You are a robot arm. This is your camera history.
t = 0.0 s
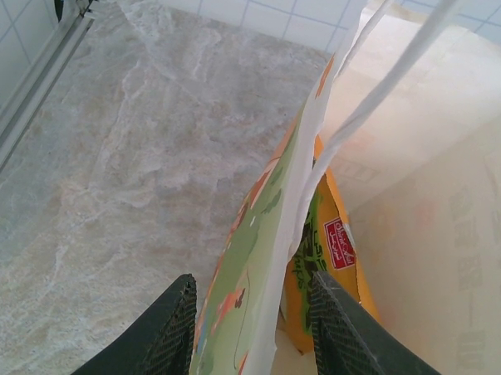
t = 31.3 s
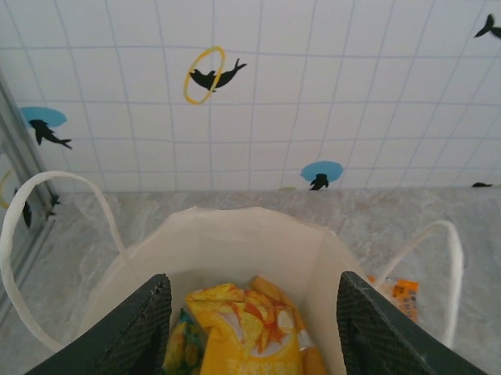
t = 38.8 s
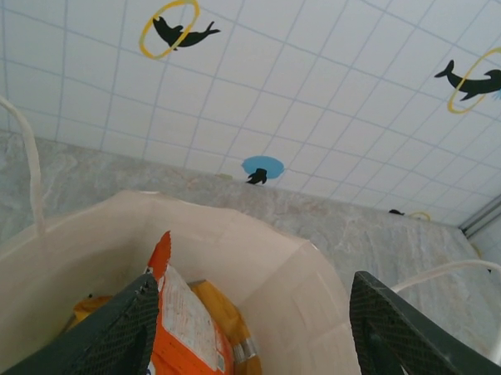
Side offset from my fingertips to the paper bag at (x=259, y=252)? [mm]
Close to 6 millimetres to the right.
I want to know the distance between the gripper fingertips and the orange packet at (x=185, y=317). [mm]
That's about 141 millimetres.
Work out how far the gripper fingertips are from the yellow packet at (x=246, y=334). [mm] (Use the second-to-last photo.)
175 millimetres away.
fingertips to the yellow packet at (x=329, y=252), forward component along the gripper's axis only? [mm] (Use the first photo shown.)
Estimated 105 millimetres.
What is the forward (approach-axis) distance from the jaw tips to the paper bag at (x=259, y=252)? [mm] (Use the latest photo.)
Approximately 128 millimetres.
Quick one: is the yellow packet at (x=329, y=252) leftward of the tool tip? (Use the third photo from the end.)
no
